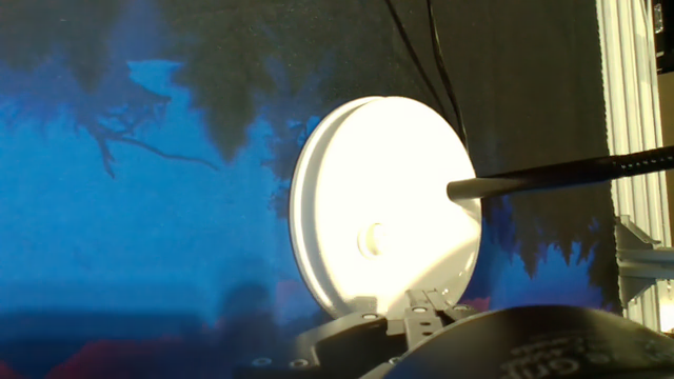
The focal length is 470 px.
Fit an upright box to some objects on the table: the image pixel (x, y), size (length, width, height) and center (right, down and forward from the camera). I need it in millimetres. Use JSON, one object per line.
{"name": "white round lamp", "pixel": [373, 220], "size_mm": [129, 123, 30], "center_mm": [34, 9, 285]}

